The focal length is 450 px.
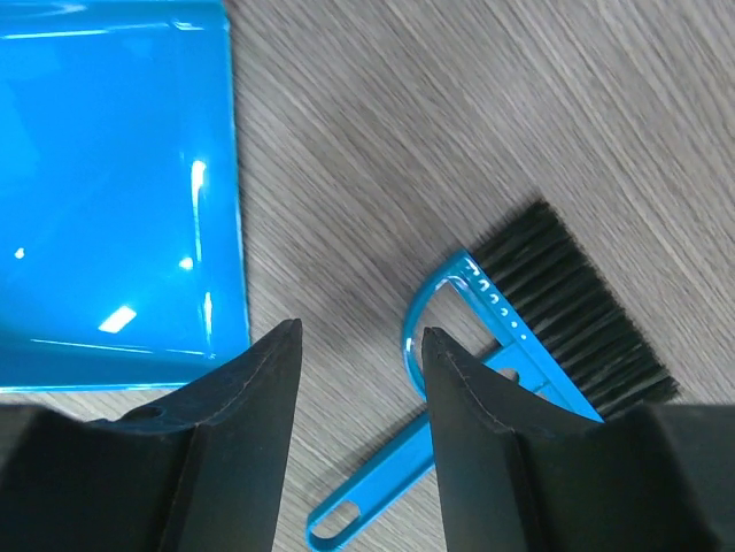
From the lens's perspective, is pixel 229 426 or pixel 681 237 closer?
pixel 229 426

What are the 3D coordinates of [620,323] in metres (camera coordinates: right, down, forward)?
(0.097, 0.019, 0.172)

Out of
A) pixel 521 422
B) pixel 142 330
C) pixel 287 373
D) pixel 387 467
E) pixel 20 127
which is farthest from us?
pixel 387 467

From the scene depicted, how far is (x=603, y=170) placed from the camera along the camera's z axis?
6.17 inches

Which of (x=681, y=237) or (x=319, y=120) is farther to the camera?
(x=681, y=237)

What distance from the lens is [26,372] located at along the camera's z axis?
15.2 cm

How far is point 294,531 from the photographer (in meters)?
0.198

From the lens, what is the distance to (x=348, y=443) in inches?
7.31

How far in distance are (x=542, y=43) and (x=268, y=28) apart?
0.087 metres

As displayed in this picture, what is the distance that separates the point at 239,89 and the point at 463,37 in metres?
0.073

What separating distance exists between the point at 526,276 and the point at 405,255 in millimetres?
45

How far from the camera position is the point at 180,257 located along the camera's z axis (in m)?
0.155

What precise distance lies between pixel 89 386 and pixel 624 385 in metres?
0.202

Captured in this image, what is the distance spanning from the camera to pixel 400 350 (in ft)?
0.570

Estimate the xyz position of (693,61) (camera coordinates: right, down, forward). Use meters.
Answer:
(0.107, -0.071, 0.147)

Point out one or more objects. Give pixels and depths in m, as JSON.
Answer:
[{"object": "brush", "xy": [540, 334], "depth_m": 0.172}]

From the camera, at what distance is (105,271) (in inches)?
6.12

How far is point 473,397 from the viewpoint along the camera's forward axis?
8.3 centimetres
